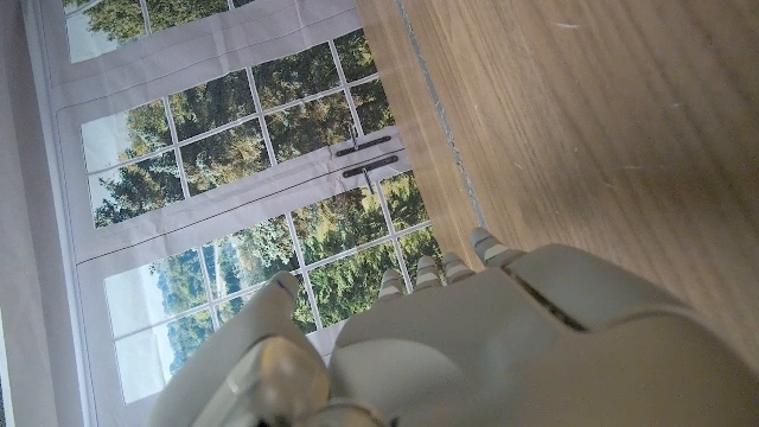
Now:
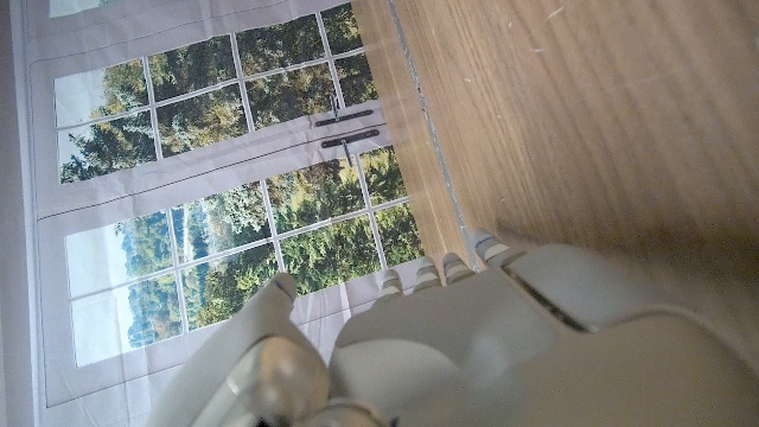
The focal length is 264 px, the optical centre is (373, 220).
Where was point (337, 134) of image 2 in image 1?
[357, 163]
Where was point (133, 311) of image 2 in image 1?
[173, 347]
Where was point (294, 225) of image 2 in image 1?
[321, 256]
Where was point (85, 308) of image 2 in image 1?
[129, 348]
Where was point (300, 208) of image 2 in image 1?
[326, 238]
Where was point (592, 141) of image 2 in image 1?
[668, 281]
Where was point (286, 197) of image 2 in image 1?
[312, 228]
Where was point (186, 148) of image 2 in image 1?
[212, 186]
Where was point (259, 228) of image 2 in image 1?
[287, 260]
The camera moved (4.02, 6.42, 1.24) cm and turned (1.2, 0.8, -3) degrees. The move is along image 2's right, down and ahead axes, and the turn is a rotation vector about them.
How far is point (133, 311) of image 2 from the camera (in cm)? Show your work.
Same point in image 1: (173, 347)
Lens distortion: small, but non-square pixels can throw off triangulation
Depth by eye ≈ 50.6 cm
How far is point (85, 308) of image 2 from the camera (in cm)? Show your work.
Same point in image 1: (129, 348)
Lens distortion: small, but non-square pixels can throw off triangulation
Depth by eye ≈ 50.3 cm
